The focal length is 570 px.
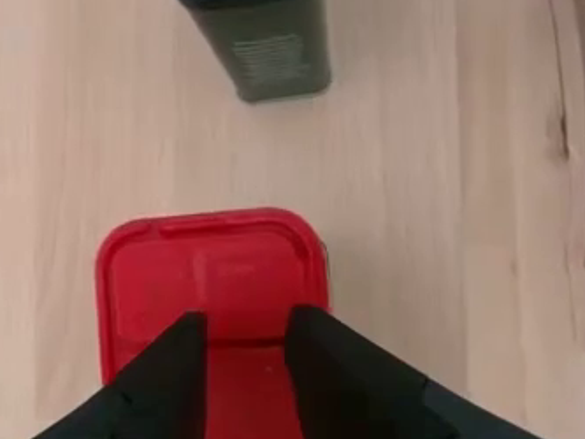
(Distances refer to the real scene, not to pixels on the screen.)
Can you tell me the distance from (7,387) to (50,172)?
0.082 meters

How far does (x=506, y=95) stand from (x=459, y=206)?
0.171 meters

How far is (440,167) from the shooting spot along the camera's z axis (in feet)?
0.625

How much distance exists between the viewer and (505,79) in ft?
1.102

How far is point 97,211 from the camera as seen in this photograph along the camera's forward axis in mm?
198

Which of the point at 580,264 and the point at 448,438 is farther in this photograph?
the point at 580,264

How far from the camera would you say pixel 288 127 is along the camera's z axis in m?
0.195

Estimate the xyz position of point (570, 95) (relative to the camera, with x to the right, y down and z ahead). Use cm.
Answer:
(14.7, -6.6, 33.3)

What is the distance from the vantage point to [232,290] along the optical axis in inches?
4.33

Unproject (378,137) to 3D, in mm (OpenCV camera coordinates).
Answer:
(27, -26, 192)

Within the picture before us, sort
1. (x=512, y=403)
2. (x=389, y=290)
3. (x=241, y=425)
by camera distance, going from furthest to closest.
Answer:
(x=512, y=403) → (x=389, y=290) → (x=241, y=425)

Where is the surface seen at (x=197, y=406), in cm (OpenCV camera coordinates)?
(-1.4, 2.7, 8.0)

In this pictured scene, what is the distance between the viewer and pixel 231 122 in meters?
0.196

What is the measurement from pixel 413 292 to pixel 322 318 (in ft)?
0.303

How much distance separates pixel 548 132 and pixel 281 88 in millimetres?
207

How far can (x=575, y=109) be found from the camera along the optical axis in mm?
332

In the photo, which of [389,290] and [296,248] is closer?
[296,248]

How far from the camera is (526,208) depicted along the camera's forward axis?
0.330m

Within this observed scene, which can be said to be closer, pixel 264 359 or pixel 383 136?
pixel 264 359

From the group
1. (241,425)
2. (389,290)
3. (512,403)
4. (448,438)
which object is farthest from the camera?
(512,403)

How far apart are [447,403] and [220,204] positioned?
13.4 cm

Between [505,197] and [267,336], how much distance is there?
255 millimetres

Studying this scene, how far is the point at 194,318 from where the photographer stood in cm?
9.9
